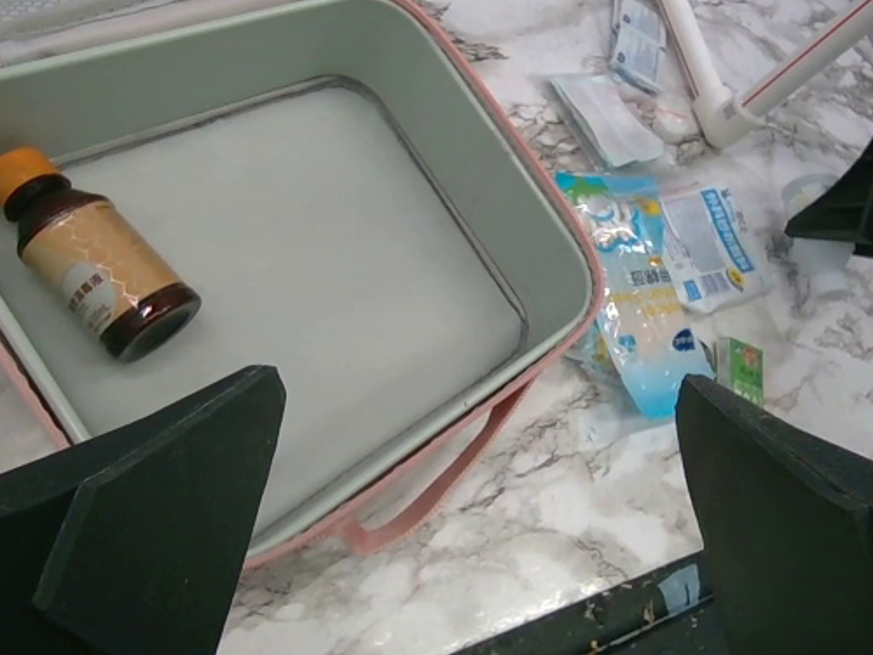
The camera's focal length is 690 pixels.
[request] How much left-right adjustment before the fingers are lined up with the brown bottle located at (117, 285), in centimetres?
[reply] left by 15.5 cm
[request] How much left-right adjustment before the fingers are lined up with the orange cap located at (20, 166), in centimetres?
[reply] left by 20.1 cm
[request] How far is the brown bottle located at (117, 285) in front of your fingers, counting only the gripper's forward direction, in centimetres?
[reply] 10.9 cm
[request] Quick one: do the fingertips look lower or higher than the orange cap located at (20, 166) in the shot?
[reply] lower
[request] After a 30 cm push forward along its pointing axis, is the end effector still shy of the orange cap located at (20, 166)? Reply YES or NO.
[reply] NO
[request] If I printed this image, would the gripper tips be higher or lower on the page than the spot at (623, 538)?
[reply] higher
